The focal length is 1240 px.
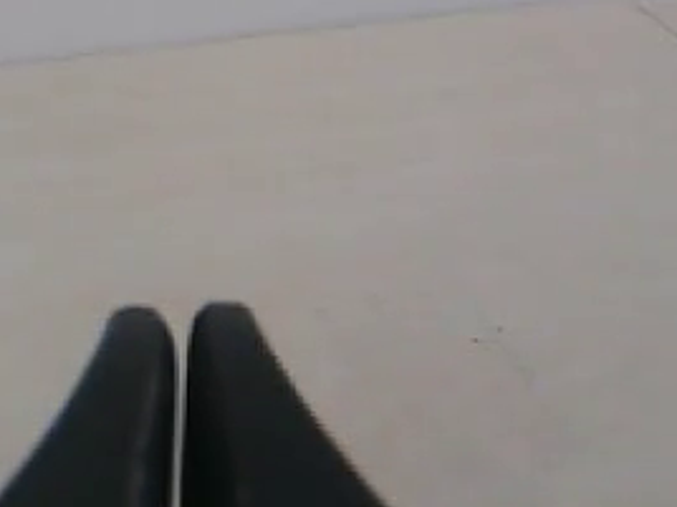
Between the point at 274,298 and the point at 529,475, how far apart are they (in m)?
0.119

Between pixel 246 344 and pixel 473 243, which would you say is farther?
pixel 473 243

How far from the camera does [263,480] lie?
0.088 meters

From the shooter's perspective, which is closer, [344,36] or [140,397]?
[140,397]

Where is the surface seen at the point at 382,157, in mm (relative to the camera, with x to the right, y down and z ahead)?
(20, -43, 562)

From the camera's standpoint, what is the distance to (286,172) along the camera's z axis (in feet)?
1.810

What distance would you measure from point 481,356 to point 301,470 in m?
0.359

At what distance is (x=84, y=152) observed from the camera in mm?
568

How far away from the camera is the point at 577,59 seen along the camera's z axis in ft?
2.131

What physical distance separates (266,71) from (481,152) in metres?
0.133

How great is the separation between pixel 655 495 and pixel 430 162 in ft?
0.668

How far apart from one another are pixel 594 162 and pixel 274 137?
142 millimetres

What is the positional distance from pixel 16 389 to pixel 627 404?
0.201m

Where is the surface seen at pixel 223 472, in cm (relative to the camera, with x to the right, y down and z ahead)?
(-0.8, 1.5, 9.0)

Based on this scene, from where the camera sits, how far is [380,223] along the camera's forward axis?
0.516m

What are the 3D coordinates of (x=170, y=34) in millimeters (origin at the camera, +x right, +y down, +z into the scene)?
(-90, -118, 664)

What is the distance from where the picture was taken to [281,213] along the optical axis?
1.718 feet

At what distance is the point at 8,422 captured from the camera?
415 mm

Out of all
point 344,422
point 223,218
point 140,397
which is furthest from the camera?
point 223,218

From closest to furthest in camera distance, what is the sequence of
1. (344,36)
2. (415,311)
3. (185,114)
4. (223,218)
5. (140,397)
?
(140,397), (415,311), (223,218), (185,114), (344,36)

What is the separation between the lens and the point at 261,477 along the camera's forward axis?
0.291 ft

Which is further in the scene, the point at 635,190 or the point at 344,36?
the point at 344,36

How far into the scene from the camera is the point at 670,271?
1.604 feet
